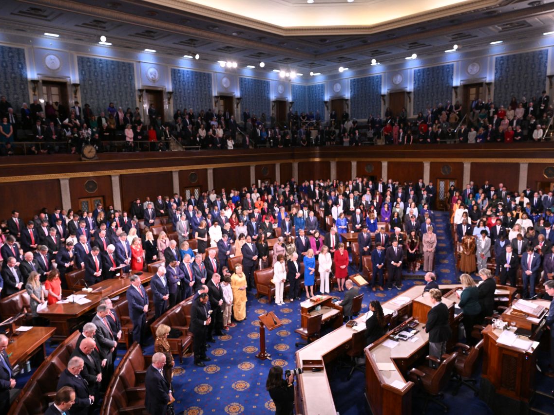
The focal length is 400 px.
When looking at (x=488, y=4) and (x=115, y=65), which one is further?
(x=115, y=65)

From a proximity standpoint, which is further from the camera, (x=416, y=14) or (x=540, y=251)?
(x=416, y=14)

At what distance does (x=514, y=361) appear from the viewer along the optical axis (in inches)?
237

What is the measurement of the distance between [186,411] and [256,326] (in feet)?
10.5

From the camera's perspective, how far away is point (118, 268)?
9.91m

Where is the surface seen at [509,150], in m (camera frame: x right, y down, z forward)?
(10.26, -2.51, 17.61)

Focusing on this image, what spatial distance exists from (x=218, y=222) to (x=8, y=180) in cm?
767

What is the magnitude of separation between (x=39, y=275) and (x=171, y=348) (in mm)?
2983

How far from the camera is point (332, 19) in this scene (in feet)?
67.0

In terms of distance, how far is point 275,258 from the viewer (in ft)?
37.5

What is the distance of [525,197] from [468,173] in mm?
4075

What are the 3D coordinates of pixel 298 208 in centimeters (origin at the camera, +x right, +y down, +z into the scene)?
(85, 6, 1581)

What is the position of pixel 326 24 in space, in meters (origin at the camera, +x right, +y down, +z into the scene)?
(2.52, -9.37, 20.43)

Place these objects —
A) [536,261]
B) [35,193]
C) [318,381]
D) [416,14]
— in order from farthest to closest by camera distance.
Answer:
[416,14]
[35,193]
[536,261]
[318,381]

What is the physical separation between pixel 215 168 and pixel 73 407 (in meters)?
16.5

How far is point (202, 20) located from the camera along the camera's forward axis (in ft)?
55.7

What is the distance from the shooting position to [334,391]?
22.8 feet

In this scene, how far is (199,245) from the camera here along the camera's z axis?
12.3 m

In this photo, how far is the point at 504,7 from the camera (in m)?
16.1

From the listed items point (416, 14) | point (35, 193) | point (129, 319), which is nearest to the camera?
point (129, 319)

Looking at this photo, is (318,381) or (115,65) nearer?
(318,381)

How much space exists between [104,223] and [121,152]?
16.9ft

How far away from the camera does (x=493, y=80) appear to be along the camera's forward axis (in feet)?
70.4
